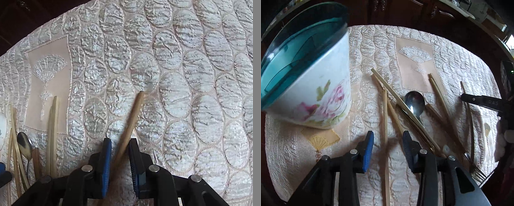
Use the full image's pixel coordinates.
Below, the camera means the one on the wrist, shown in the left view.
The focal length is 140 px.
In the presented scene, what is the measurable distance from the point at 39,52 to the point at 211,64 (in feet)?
0.775

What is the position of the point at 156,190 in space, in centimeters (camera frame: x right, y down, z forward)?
(1.7, 4.7, 6.2)

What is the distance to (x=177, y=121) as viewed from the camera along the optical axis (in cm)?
11.7

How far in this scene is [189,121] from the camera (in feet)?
0.373

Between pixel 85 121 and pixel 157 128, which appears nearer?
pixel 157 128

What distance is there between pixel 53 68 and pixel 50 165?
13.2 cm

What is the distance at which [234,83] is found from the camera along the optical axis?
0.107m

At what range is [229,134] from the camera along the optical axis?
0.098 m

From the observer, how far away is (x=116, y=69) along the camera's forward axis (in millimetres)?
147

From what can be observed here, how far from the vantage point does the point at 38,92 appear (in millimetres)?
179

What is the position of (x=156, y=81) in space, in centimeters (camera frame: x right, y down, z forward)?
(2.9, -2.1, 13.2)

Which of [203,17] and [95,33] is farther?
[95,33]

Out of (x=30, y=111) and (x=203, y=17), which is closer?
(x=203, y=17)

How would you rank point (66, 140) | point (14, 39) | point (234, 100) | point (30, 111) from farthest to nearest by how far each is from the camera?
point (14, 39), point (30, 111), point (66, 140), point (234, 100)

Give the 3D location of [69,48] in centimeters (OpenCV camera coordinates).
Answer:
(-7.5, -7.3, 16.1)

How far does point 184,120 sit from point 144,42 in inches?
3.50

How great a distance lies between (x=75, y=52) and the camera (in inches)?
6.29

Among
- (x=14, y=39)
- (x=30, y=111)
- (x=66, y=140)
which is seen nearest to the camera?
(x=66, y=140)

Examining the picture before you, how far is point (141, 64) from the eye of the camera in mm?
140

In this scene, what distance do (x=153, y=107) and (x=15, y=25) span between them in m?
1.051

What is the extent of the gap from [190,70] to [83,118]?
0.406ft

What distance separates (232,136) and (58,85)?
21.0 centimetres

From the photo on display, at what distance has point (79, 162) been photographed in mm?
128
